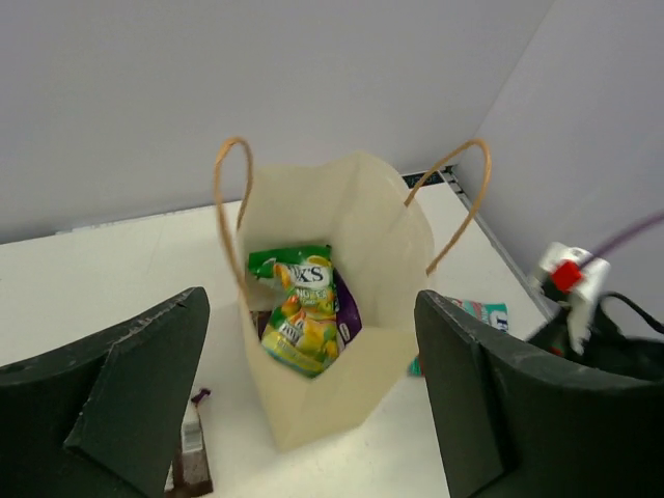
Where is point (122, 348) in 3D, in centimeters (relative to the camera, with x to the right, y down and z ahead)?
(-4.5, 2.1, 9.0)

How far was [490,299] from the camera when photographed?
0.651m

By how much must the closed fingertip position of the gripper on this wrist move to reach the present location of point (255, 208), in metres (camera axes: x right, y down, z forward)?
(-0.060, -0.059, 0.239)

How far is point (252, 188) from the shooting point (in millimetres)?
364

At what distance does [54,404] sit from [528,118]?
29.35 inches

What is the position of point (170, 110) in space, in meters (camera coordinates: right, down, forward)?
(-0.195, -0.181, 0.516)

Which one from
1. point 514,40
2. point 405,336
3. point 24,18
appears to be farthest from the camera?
point 514,40

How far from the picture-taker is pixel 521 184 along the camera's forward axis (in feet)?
2.297

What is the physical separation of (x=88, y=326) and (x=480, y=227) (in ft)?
2.167

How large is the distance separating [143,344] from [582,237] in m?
0.679

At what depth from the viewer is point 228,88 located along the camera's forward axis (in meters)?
0.519

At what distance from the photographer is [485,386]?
84mm

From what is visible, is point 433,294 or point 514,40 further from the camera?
point 514,40

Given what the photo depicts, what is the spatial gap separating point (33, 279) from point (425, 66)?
62.9cm

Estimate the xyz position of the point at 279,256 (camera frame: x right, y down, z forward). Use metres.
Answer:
(-0.050, 0.004, 0.458)

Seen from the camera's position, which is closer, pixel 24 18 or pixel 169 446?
pixel 169 446

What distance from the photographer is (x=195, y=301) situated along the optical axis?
13.8cm

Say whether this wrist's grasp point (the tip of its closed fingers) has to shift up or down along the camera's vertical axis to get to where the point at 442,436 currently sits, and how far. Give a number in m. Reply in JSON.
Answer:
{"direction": "down", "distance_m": 0.035}

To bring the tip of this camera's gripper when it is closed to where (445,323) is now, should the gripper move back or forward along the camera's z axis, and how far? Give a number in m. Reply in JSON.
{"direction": "back", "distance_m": 0.038}

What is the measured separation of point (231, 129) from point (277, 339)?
309mm

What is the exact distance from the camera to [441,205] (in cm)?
75.8

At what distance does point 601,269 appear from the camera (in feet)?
1.034

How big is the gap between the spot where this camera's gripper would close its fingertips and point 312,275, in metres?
0.327

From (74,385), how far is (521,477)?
0.268ft

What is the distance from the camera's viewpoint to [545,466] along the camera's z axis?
64mm

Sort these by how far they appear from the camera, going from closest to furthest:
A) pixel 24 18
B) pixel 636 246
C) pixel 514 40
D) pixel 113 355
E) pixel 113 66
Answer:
pixel 113 355, pixel 24 18, pixel 113 66, pixel 636 246, pixel 514 40

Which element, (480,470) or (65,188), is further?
(65,188)
